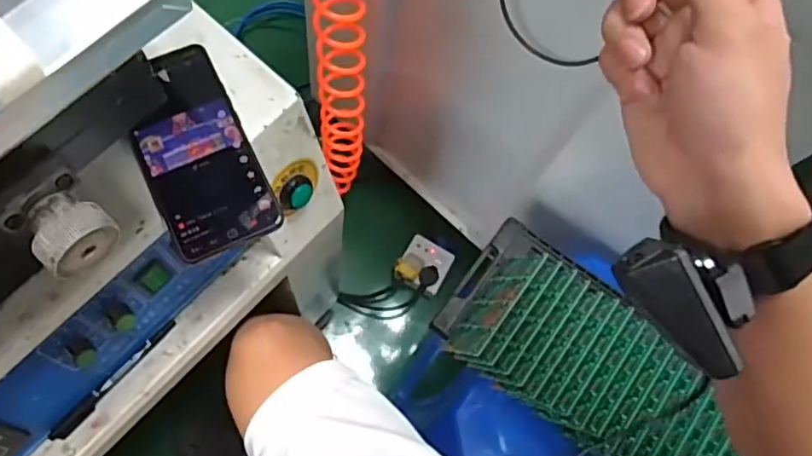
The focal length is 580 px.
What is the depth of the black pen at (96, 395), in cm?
52.4
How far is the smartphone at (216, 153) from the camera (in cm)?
43.1
